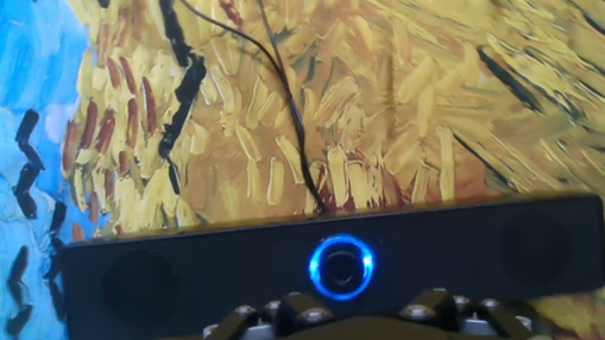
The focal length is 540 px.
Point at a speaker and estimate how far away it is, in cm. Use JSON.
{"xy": [516, 250], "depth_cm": 30.7}
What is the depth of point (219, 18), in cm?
36.5
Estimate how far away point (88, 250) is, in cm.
29.5
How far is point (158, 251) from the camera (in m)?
0.297
